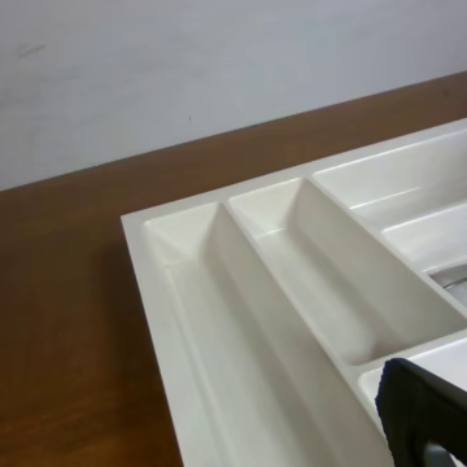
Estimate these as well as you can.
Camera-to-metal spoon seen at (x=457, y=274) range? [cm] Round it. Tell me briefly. 32 cm.
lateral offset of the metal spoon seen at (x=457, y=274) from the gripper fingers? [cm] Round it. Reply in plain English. 21 cm right to line up with the metal spoon seen at (x=457, y=274).
